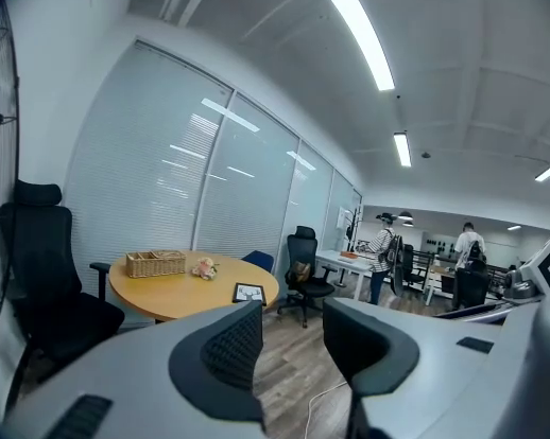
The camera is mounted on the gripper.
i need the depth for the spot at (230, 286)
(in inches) ~31.0 in.
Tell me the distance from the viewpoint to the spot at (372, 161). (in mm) ~3853 mm.
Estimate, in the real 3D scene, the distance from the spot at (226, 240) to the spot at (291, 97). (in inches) ~79.7 in.
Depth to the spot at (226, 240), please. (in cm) ~156.5 cm.
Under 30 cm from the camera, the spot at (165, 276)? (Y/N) N.
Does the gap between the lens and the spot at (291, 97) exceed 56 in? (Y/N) Y.
